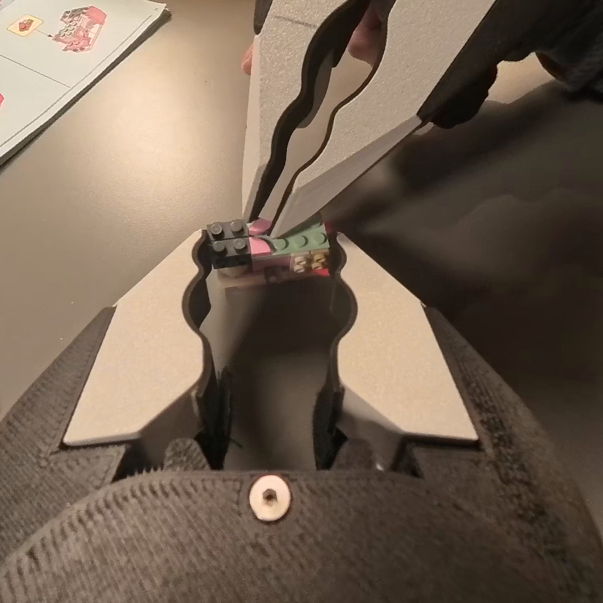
The z-distance from the camera to the grey tabletop at x=91, y=259 is 157 mm.
The spot at x=340, y=414 appears at a camera distance of 78 mm.
Of the spot at x=105, y=102 and the spot at x=588, y=393, the one with the larger depth is the spot at x=105, y=102.
The scene depth at the spot at x=159, y=247 is 163 mm.
